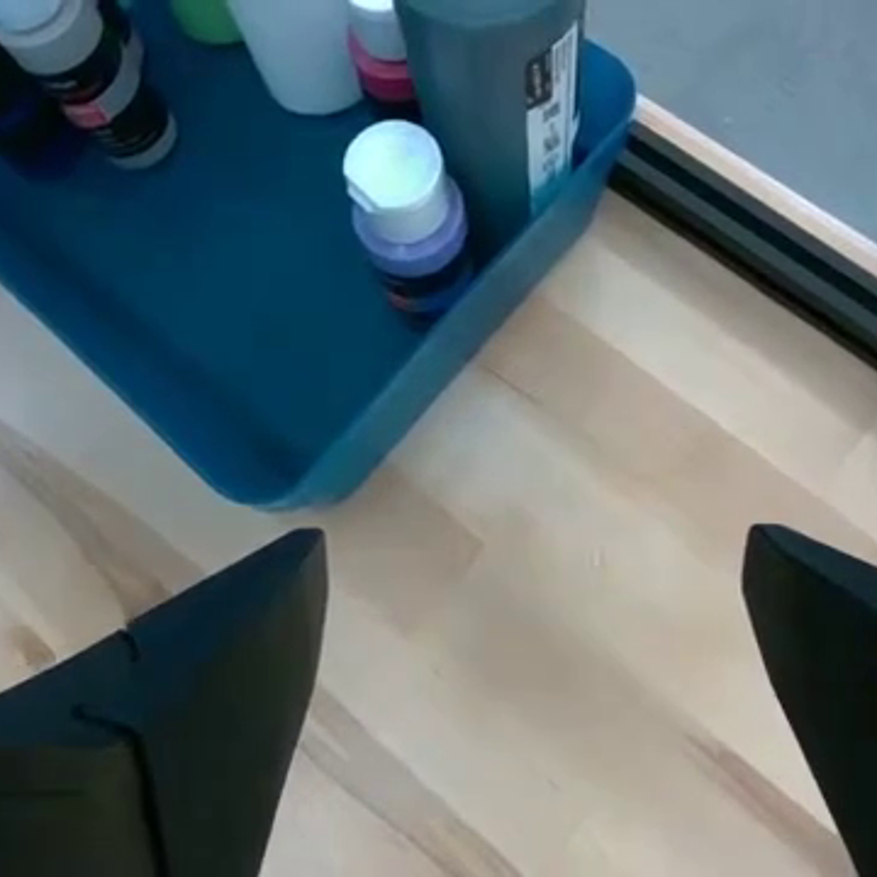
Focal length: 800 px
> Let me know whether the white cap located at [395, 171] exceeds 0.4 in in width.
Yep.
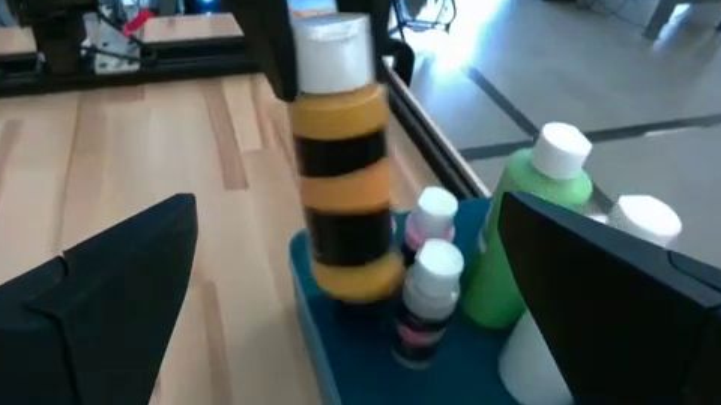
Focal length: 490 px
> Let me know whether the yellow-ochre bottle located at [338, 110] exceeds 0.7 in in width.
Yep.
